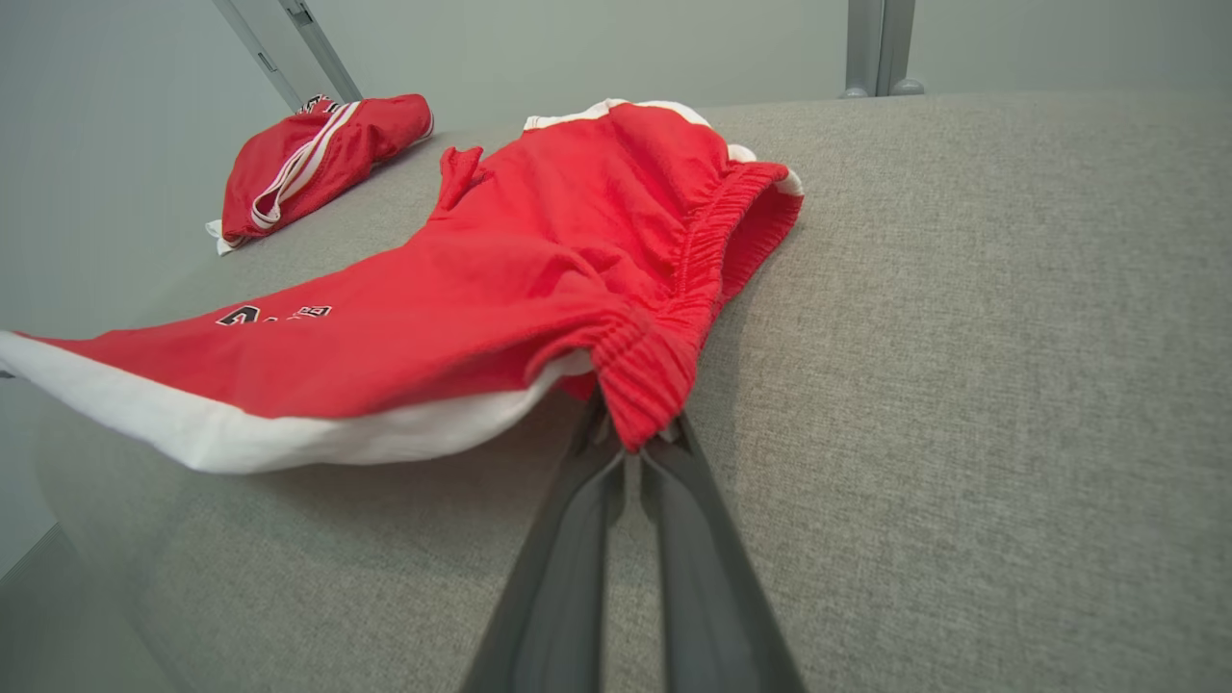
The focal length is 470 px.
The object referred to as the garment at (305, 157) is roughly 8.0 inches long.
